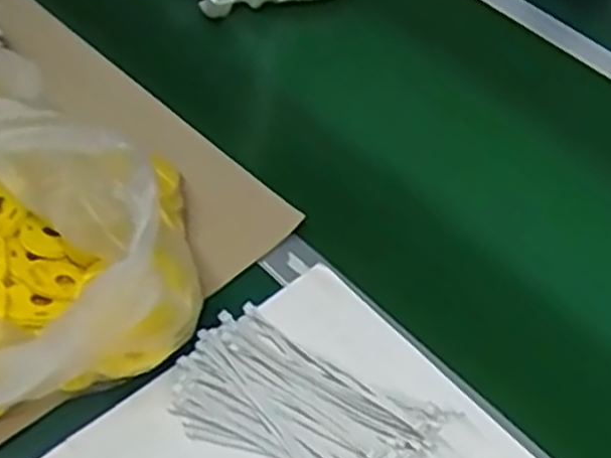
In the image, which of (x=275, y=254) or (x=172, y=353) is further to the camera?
(x=275, y=254)

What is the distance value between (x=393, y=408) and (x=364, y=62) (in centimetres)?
67.8

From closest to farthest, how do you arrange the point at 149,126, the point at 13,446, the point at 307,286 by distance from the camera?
1. the point at 13,446
2. the point at 307,286
3. the point at 149,126

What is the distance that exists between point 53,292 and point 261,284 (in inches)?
5.73

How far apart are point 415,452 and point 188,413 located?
150 millimetres

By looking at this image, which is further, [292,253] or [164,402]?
[292,253]

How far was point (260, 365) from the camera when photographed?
559mm

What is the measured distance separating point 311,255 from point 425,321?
2.492 feet

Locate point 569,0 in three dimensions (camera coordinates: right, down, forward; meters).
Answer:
(0.324, -0.281, 0.936)

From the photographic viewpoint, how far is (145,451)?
20.73 inches

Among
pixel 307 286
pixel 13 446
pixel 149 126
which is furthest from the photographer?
pixel 149 126

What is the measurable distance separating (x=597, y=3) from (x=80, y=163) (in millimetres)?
762

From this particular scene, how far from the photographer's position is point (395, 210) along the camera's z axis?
1392 mm

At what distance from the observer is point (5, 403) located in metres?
0.506

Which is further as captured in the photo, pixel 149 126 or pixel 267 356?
pixel 149 126

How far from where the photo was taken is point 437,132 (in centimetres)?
123.3

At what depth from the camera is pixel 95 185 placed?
1.811ft

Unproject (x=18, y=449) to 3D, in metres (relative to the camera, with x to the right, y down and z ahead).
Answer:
(-0.177, 0.137, 0.530)

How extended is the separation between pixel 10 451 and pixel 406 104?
0.814 m

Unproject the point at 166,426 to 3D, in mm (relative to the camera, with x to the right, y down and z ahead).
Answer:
(-88, 126, 533)

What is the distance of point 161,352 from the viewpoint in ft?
1.823

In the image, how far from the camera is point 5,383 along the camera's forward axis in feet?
1.678

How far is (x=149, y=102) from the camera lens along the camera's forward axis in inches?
41.95
